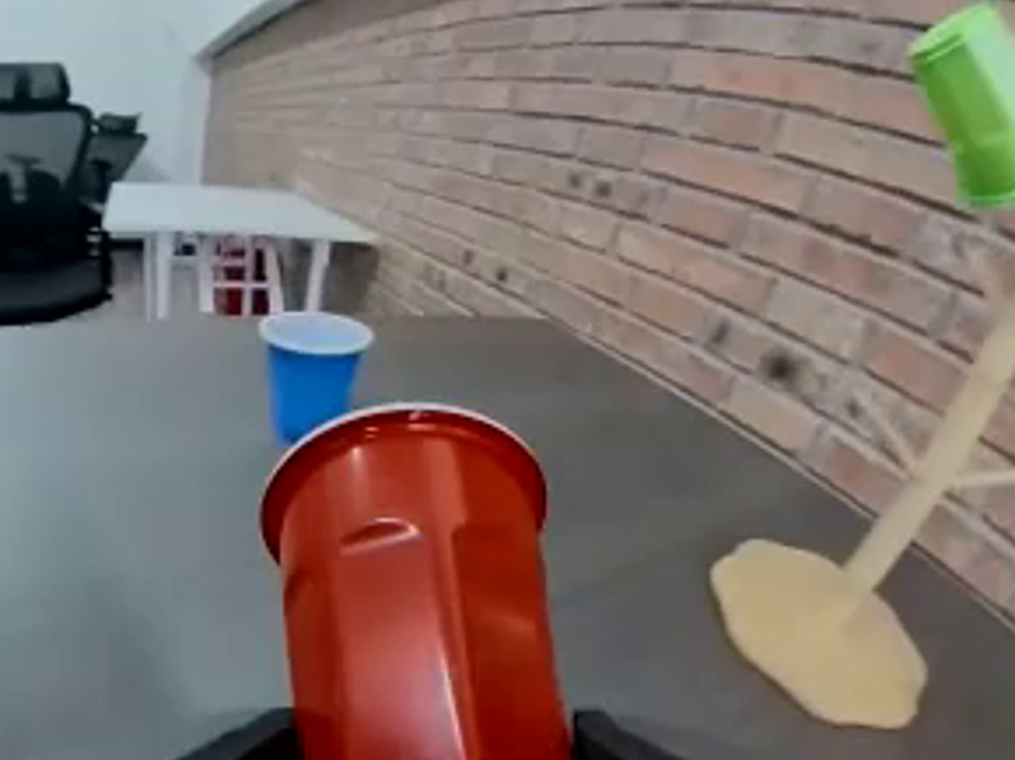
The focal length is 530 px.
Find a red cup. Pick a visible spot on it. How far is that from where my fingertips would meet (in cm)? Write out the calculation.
Where the fingertips would meet: pixel (403, 707), depth ≈ 10.7 cm
Red cup: pixel (418, 607), depth ≈ 8.7 cm
Ahead = object depth - fingertip depth = 8.7 - 10.7 = -2.0 cm
Right of the fingertips ≈ 0.4 cm
Down from the fingertips ≈ -2.8 cm
Distance = √(ahead² + right² + down²) = √((-2.0)² + 0.4² + (-2.8)²) = 3.5 cm
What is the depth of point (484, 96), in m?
0.88
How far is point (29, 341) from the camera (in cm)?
43.4
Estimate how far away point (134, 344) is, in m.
0.47
